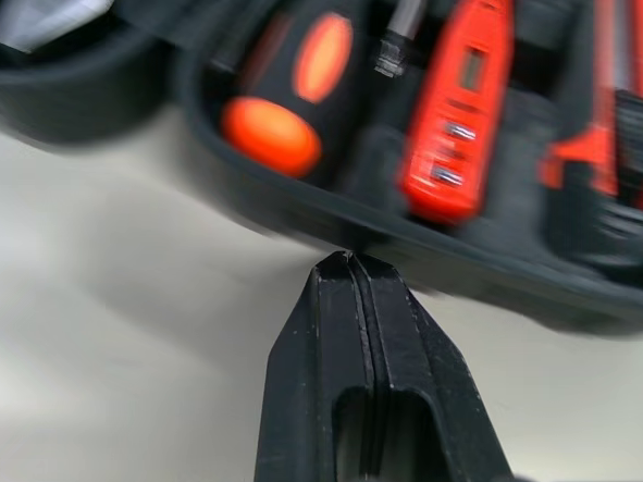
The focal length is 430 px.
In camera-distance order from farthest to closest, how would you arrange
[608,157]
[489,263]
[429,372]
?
[608,157]
[489,263]
[429,372]

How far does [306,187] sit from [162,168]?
0.046 metres

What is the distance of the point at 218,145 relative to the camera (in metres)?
0.088

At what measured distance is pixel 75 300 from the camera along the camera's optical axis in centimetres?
9.6

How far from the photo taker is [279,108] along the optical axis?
3.79 inches

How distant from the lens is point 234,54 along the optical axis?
10.5 cm

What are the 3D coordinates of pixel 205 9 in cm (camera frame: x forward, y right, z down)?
(10.7, -2.9, -5.8)

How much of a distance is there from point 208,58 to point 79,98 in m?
0.031

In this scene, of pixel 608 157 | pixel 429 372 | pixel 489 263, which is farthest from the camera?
pixel 608 157

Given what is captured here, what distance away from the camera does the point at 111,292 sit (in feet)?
0.319

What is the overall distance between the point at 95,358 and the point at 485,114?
0.352 feet

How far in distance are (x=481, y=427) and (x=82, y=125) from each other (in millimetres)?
108

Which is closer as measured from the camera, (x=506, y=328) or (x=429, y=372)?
(x=429, y=372)

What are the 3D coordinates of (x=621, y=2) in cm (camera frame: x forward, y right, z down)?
(12.8, 8.9, -7.1)

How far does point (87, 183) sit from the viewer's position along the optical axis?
10.7 centimetres

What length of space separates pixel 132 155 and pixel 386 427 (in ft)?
0.299

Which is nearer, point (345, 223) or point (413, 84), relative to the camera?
point (345, 223)

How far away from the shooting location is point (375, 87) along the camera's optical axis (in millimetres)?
114

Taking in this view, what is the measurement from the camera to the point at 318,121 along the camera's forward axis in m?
0.100

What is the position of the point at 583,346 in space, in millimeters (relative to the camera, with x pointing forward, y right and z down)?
(100, 61, 25)

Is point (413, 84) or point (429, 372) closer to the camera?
point (429, 372)

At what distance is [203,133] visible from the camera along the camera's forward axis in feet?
0.292

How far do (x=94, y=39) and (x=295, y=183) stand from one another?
2.68 inches
